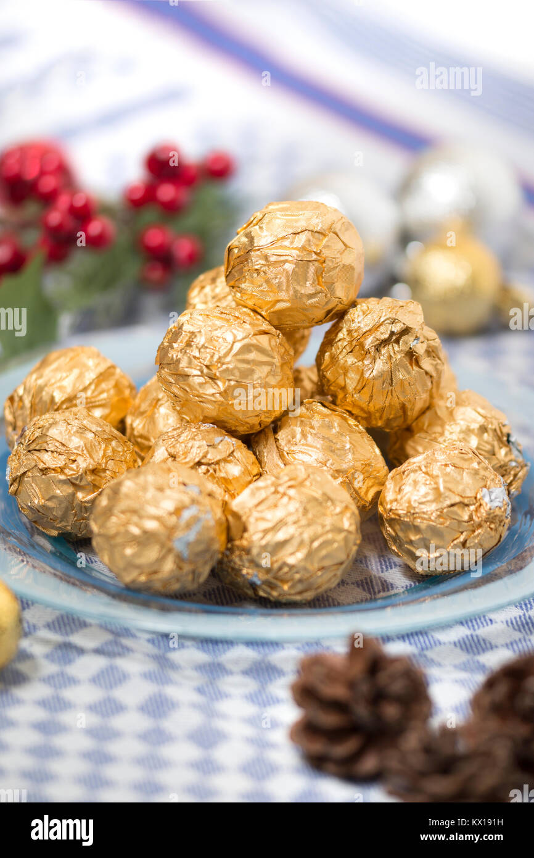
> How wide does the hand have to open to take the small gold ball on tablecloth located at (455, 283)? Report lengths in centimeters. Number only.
2.8
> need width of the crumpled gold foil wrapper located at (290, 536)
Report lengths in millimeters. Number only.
30
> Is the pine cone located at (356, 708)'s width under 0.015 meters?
No.
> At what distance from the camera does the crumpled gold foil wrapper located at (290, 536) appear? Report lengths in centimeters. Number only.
28.8
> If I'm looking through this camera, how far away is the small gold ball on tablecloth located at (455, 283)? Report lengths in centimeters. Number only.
43.5
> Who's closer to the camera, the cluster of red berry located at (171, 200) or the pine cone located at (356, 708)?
pine cone
